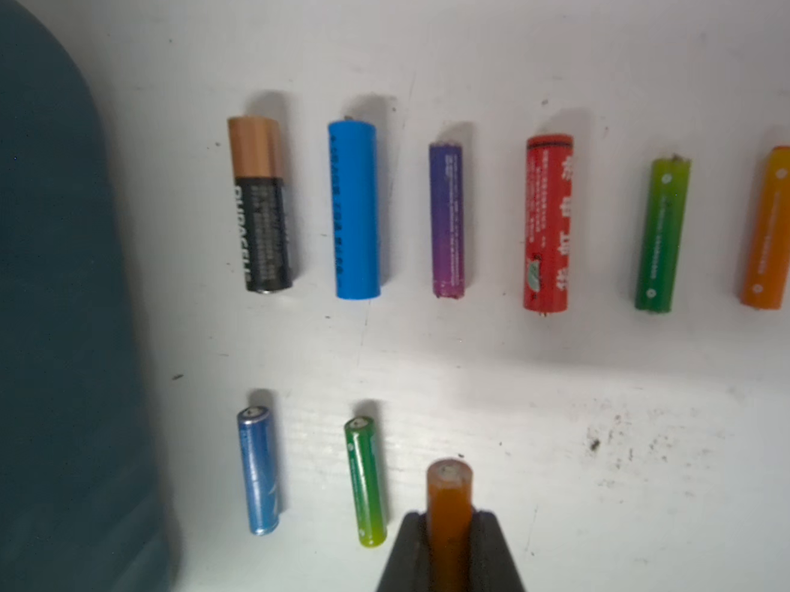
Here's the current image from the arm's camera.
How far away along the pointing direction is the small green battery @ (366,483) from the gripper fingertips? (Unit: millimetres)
The small green battery @ (366,483) is 36 millimetres ahead.
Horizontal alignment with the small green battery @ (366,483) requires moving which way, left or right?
Hmm, left.
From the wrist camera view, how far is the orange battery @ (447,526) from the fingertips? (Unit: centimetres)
Looks like 1.4 centimetres.
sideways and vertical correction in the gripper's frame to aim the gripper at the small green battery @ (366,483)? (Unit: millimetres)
The sideways and vertical offset from the gripper's axis to the small green battery @ (366,483) is 25 millimetres to the left and 25 millimetres down.
